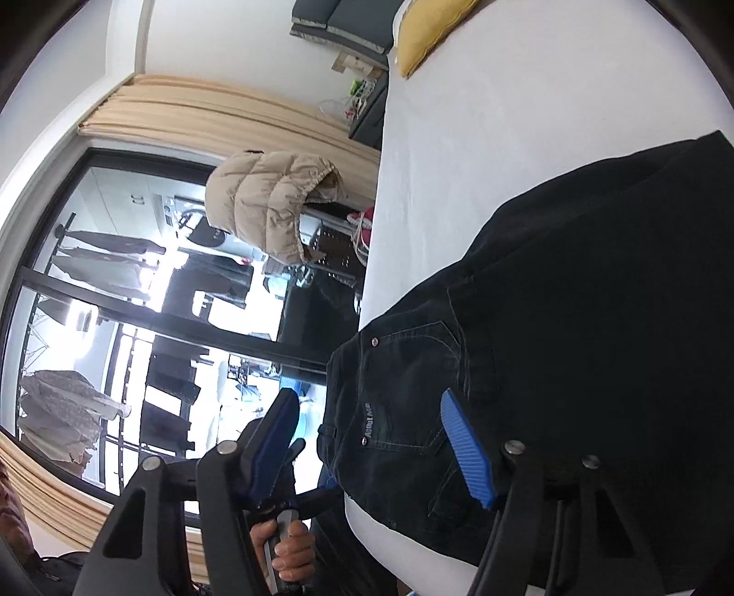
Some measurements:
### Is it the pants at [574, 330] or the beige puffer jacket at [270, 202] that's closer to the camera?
the pants

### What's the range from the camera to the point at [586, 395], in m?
0.108 m

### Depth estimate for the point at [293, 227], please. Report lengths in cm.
119.8 cm

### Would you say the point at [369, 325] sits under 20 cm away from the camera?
no

